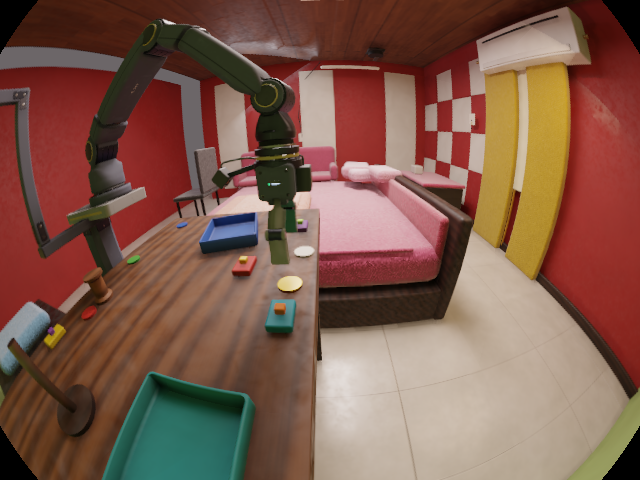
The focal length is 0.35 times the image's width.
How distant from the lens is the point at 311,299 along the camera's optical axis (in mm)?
356

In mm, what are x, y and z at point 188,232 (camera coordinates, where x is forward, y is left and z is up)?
(647, 433, 25)

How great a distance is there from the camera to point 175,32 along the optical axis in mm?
185

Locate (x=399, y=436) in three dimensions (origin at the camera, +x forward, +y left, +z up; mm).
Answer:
(641, -337, -832)

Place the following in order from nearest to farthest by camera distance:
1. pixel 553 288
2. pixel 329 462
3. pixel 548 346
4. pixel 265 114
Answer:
pixel 265 114 < pixel 329 462 < pixel 548 346 < pixel 553 288

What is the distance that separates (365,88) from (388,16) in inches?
75.56

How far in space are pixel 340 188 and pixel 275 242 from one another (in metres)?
2.217

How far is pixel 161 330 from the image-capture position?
10.95 inches

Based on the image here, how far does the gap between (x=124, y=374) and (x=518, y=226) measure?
8.686ft

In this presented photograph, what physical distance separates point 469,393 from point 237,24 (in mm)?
3758

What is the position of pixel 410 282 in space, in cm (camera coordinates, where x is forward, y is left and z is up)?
(125.1, -54.5, -25.6)

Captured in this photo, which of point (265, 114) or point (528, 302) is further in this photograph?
point (528, 302)

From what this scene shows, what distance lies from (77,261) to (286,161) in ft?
10.295

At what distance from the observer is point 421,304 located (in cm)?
118.6

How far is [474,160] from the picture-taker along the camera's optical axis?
2.390 meters

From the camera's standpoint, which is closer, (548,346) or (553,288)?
(548,346)

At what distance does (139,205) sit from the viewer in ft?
8.958

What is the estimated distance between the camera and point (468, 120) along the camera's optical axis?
2319mm

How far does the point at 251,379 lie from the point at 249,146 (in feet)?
14.488

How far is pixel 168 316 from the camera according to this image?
30.9 centimetres

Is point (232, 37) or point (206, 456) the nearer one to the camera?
point (206, 456)

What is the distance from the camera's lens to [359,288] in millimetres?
1240

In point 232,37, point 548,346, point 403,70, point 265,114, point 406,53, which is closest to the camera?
point 265,114
